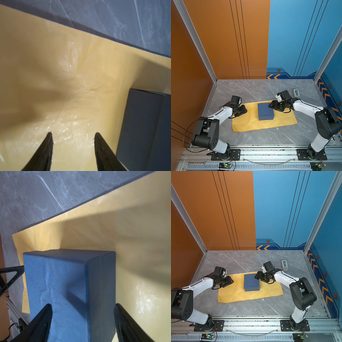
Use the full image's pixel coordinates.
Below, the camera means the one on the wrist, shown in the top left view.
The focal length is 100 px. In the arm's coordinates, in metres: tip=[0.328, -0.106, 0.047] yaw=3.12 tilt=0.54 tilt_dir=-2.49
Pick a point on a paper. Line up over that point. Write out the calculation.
Paper: at (73, 66)
Where the gripper would land: (62, 121)
Gap right in the image ~ 0.017 m
Gap up in the image ~ 0.066 m
Image right, in the arm's axes = (cos(yaw), sin(yaw)) = (cos(3.12), sin(3.12)) = (-1.000, 0.022)
Image up, in the arm's axes = (-sin(yaw), cos(yaw)) = (-0.022, -1.000)
Move = gap right * image right + gap up * image up = 0.017 * (-1.000, 0.022) + 0.066 * (-0.022, -1.000) = (-0.018, -0.066) m
New position = tip + move = (0.328, -0.106) + (-0.018, -0.066) = (0.310, -0.172) m
Length of the move = sqrt((-0.018)**2 + (-0.066)**2) = 0.068 m
Lined up already (within 0.02 m)? 0.068 >= 0.02, so no
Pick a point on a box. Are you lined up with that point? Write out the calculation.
Box: at (148, 125)
Where the gripper would land: (62, 121)
Gap right in the image ~ 0.119 m
Gap up in the image ~ -0.013 m
Image right, in the arm's axes = (cos(yaw), sin(yaw)) = (cos(3.12), sin(3.12)) = (-1.000, 0.022)
Image up, in the arm's axes = (-sin(yaw), cos(yaw)) = (-0.022, -1.000)
Move = gap right * image right + gap up * image up = 0.119 * (-1.000, 0.022) + (-0.013) * (-0.022, -1.000) = (-0.119, 0.016) m
New position = tip + move = (0.328, -0.106) + (-0.119, 0.016) = (0.209, -0.090) m
Length of the move = sqrt((-0.119)**2 + 0.016**2) = 0.120 m
Lined up (within 0.02 m)? 0.120 >= 0.02, so no
